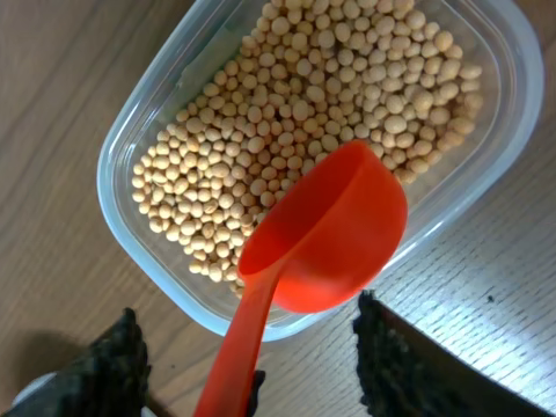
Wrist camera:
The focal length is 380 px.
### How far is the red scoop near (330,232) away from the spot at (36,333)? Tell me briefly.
The distance is about 28.5 cm.

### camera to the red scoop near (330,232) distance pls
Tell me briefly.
Roughly 10.8 cm.

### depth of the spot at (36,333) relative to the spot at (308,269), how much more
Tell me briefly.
Looks like 17.1 cm.

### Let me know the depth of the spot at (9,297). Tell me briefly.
Depth: 27.8 cm.

